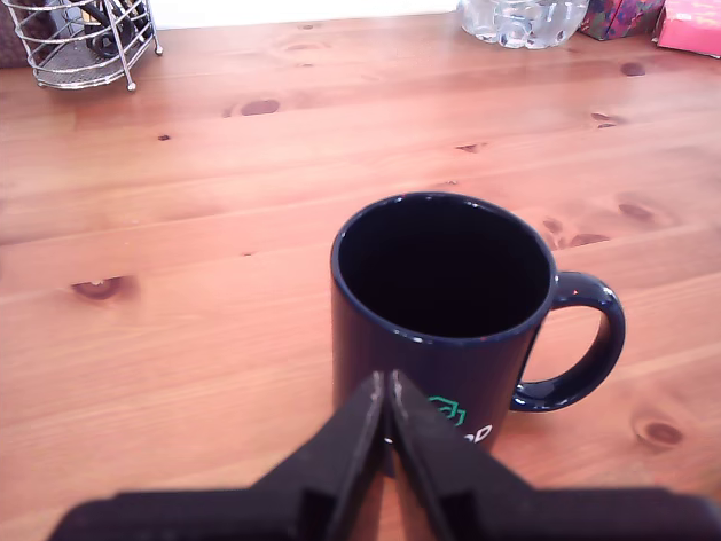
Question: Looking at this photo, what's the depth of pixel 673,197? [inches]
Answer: roughly 15.5 inches

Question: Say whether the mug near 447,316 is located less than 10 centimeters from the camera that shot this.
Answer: nope

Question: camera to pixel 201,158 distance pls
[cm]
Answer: roughly 41.3 centimeters

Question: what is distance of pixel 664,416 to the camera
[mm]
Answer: roughly 254 millimeters

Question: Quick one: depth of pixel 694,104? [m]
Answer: roughly 0.516 meters

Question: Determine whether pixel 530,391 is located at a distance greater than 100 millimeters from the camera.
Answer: yep

